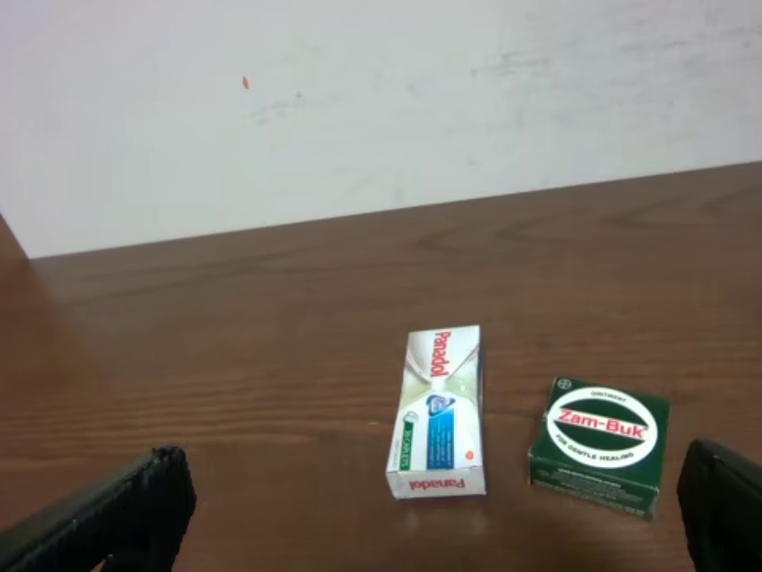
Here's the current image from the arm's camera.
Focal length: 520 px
To move the green Zam-Buk box at [600, 442] toward the frame edge it is already nearest, should the wrist yaw right or left?
Left.
Suppose I mirror this picture across its horizontal axis. Would the green Zam-Buk box at [600, 442] then appear on the right or left?
Right.
